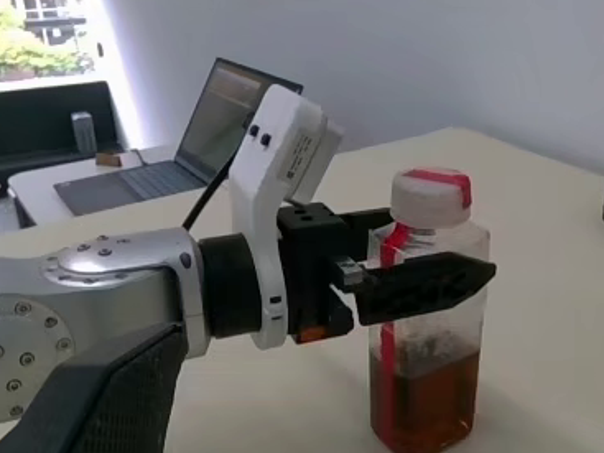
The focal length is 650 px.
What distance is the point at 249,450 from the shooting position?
362 mm

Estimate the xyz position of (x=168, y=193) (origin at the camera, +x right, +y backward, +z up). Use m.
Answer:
(-0.196, -0.979, 0.047)

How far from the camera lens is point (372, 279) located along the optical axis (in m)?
0.279

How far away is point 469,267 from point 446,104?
0.631 metres

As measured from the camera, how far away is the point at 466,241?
300 mm

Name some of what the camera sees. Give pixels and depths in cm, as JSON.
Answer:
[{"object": "drink", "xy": [427, 399], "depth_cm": 32.9}, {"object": "bottle", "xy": [427, 318], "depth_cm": 30.9}]

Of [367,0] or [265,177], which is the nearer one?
[265,177]

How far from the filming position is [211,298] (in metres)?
0.271

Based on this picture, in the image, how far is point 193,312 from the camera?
0.266 m

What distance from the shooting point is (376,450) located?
356mm

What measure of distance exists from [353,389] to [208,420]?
9.2cm

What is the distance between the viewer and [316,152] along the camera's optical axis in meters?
0.279

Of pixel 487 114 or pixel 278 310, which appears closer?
pixel 278 310

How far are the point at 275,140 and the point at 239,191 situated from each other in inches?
1.14

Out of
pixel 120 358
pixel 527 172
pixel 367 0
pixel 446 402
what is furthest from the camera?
pixel 367 0

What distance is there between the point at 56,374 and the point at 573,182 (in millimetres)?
711

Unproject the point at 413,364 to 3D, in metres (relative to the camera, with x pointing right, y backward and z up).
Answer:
(0.056, -0.318, -0.069)

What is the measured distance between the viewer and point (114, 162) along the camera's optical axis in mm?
1099
